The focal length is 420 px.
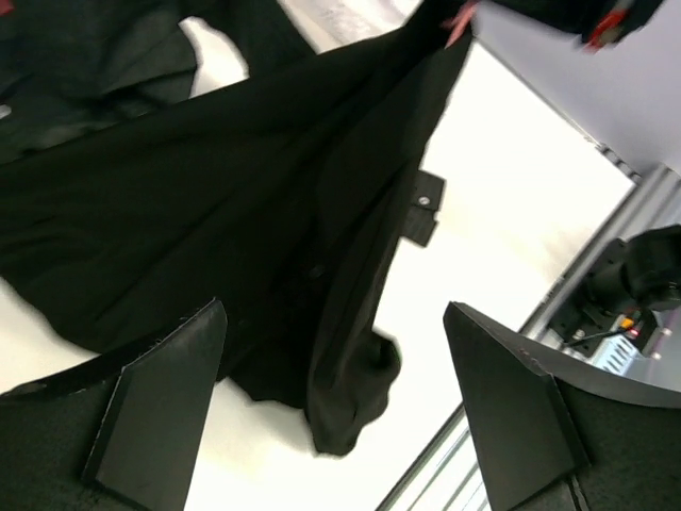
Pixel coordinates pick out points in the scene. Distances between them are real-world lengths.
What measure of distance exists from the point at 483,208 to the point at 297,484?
0.433 m

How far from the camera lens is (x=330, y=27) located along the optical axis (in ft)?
2.105

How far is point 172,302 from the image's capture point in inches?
16.95

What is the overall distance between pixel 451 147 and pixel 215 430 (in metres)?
0.499

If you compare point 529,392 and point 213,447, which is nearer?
point 529,392

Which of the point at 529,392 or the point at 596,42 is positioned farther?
the point at 596,42

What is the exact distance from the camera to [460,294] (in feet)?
1.773

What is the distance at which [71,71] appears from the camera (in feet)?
1.372

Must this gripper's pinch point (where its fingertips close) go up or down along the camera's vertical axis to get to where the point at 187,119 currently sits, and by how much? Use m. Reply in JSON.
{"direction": "up", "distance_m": 0.157}

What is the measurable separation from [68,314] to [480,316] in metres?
0.430

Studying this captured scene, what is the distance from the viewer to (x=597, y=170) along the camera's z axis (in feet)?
2.216

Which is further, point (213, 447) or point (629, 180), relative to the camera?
point (629, 180)

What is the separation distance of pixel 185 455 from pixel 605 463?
0.322 feet

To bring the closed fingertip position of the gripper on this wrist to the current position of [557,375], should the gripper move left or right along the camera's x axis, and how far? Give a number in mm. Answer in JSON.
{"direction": "right", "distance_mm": 45}

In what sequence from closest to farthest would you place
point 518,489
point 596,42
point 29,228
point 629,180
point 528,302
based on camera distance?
point 518,489
point 596,42
point 29,228
point 528,302
point 629,180

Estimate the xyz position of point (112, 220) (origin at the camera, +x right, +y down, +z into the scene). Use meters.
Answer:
(-0.235, -0.039, 0.421)

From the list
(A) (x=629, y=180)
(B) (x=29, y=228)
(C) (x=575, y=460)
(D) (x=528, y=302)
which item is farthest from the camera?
(A) (x=629, y=180)

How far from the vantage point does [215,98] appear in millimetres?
398

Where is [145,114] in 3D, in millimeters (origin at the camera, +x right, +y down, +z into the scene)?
(-195, -143, 407)

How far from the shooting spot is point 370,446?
451 millimetres

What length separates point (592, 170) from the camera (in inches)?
26.50

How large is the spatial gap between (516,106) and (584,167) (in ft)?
0.490

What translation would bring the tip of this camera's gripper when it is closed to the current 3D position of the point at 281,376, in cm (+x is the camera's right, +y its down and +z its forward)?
(-6.2, 10.3, 28.5)

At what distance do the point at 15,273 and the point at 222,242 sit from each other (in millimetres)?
194

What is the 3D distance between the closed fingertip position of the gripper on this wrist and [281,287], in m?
0.296

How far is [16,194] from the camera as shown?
1.274 ft

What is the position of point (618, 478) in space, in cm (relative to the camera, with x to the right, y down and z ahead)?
(4.1, 3.3, 6.1)
